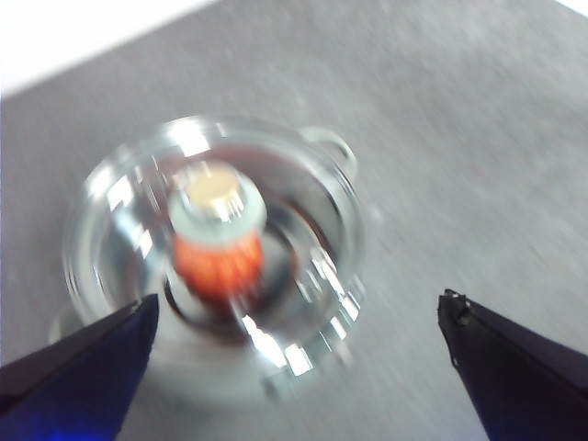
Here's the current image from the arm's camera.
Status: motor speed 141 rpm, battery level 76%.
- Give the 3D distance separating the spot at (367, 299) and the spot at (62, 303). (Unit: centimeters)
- around 33.2 cm
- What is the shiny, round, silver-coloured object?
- A metal pot
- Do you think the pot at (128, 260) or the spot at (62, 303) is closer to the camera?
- the pot at (128, 260)
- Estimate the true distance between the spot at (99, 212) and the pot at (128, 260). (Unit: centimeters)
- around 5.1 cm
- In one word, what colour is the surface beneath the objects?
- Grey
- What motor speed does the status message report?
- The reported motor speed is 141 rpm.
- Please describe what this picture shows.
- A blurry view from above shows an orange object with a pale top inside a shiny metal pot on a grey surface, with two dark gripper fingers at the lower edges.
